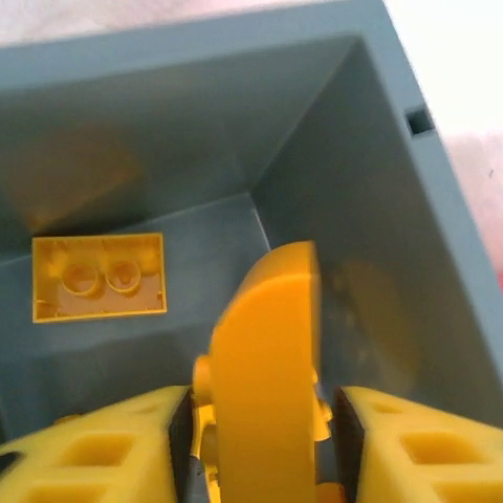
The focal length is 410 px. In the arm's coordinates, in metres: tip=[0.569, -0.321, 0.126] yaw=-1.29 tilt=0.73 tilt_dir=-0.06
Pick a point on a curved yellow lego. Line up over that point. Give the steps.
Curved yellow lego: at (268, 355)
Going straight down, the gripper lands at: (265, 408)
Offset right in the image ≈ -0.005 m
Offset up in the image ≈ 0.012 m
Image right, in the arm's axes = (cos(yaw), sin(yaw)) = (cos(-1.29), sin(-1.29)) = (0.277, -0.961)
Image up, in the arm's axes = (-sin(yaw), cos(yaw)) = (0.961, 0.277)
Move = offset right × image right + offset up × image up = -0.005 × (0.277, -0.961) + 0.012 × (0.961, 0.277) = (0.010, 0.008) m
New position = tip + move = (0.569, -0.321) + (0.010, 0.008) = (0.579, -0.313) m
Distance to move = √(0.010² + 0.008²) = 0.013 m
Already lined up (within 0.02 m)? 0.013 < 0.02, so yes
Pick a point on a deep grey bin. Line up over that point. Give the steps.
Deep grey bin: at (372, 210)
Going straight down, the gripper lands at: (265, 408)
Offset right in the image ≈ 0.032 m
Offset up in the image ≈ 0.050 m
Image right, in the arm's axes = (cos(yaw), sin(yaw)) = (cos(-1.29), sin(-1.29)) = (0.277, -0.961)
Image up, in the arm's axes = (-sin(yaw), cos(yaw)) = (0.961, 0.277)
Move = offset right × image right + offset up × image up = 0.032 × (0.277, -0.961) + 0.050 × (0.961, 0.277) = (0.057, -0.017) m
New position = tip + move = (0.569, -0.321) + (0.057, -0.017) = (0.626, -0.338) m
Distance to move = √(0.057² + (-0.017)²) = 0.059 m
Already lined up (within 0.02 m)? 0.059 ≥ 0.02, so no
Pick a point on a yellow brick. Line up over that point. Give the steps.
Yellow brick: at (97, 278)
Going straight down, the gripper lands at: (265, 408)
Offset right in the image ≈ -0.044 m
Offset up in the image ≈ 0.040 m
Image right, in the arm's axes = (cos(yaw), sin(yaw)) = (cos(-1.29), sin(-1.29)) = (0.277, -0.961)
Image up, in the arm's axes = (-sin(yaw), cos(yaw)) = (0.961, 0.277)
Move = offset right × image right + offset up × image up = -0.044 × (0.277, -0.961) + 0.040 × (0.961, 0.277) = (0.026, 0.053) m
New position = tip + move = (0.569, -0.321) + (0.026, 0.053) = (0.595, -0.268) m
Distance to move = √(0.026² + 0.053²) = 0.059 m
Already lined up (within 0.02 m)? 0.059 ≥ 0.02, so no
